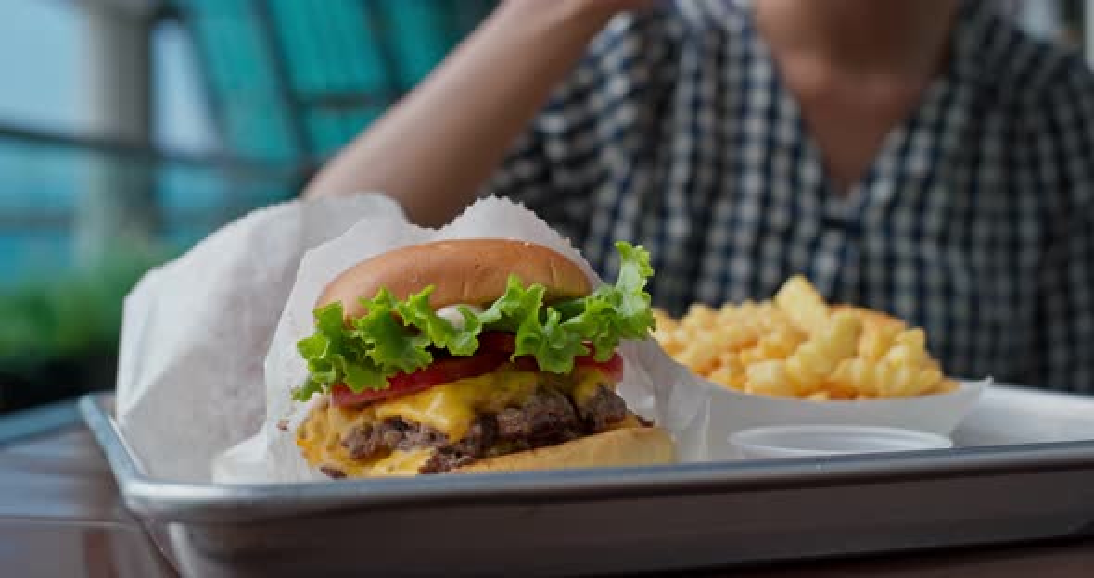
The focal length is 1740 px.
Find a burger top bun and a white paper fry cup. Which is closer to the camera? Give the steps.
Burger top bun: pixel (457, 273), depth ~ 62.0 cm
White paper fry cup: pixel (833, 412), depth ~ 72.7 cm
Compare the depths: 62.0 < 72.7
Closer: burger top bun
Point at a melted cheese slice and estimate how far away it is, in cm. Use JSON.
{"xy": [431, 414], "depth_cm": 60.1}
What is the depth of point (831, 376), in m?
0.736
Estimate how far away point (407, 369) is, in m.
0.599
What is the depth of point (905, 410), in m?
0.728
